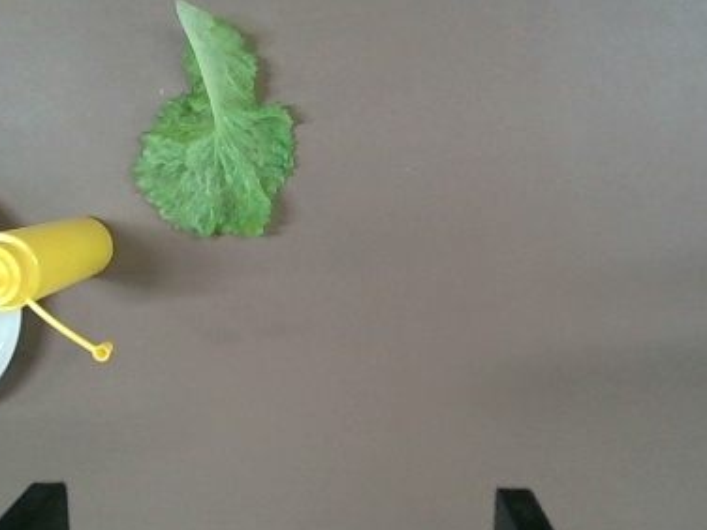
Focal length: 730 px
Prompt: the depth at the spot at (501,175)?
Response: 54.9 cm from the camera.

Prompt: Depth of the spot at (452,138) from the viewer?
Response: The camera is 54.5 cm from the spot at (452,138).

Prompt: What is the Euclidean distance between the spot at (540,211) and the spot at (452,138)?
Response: Straight line: 8.7 cm.

